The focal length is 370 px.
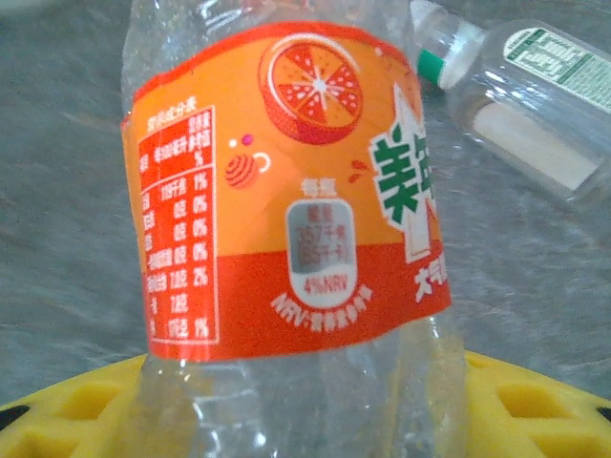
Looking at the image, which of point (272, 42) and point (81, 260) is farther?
point (81, 260)

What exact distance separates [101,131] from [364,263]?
29.9 centimetres

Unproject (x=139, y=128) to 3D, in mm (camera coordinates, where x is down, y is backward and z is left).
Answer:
(-18, -68, 31)

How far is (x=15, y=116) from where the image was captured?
311mm

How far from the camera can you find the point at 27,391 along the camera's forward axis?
216mm

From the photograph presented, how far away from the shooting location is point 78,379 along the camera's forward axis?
0.069 meters

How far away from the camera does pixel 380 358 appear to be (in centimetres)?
6.0

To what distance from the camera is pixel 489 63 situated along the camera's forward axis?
0.203m

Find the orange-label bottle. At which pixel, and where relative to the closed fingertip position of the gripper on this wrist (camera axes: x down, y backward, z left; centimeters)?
[286,192], offset (-4.0, 3.4, 0.4)

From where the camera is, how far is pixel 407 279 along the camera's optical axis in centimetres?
6.6

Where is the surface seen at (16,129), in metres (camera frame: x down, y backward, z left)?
(-0.080, -0.305, 0.242)

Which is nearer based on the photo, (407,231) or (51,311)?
(407,231)

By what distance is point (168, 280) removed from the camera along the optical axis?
2.45 inches

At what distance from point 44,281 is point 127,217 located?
0.219ft

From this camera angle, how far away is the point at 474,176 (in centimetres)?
23.5

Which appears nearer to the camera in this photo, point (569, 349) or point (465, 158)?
point (569, 349)
